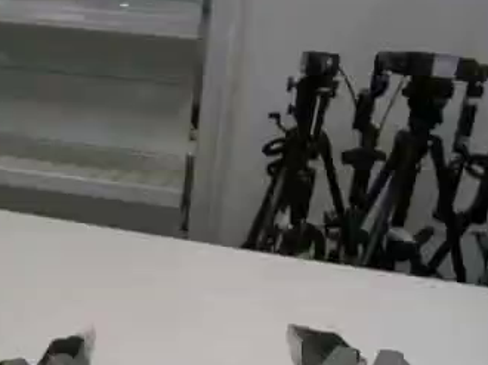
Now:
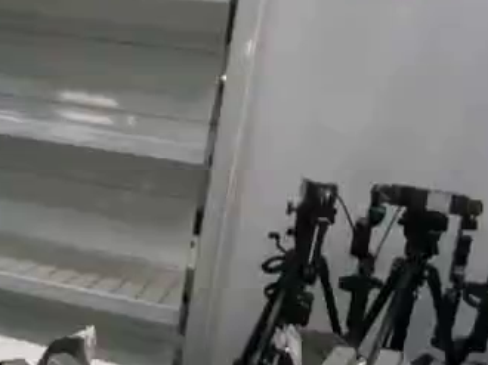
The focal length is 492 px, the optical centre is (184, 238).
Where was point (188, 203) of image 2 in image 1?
[184, 91]
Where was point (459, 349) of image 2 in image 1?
[460, 223]
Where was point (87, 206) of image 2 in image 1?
[82, 100]
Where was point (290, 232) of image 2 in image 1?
[291, 110]
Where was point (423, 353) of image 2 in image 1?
[425, 226]
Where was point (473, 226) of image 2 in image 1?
[479, 94]
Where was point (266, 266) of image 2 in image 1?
[268, 149]
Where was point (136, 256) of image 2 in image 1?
[136, 149]
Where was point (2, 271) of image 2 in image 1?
[2, 168]
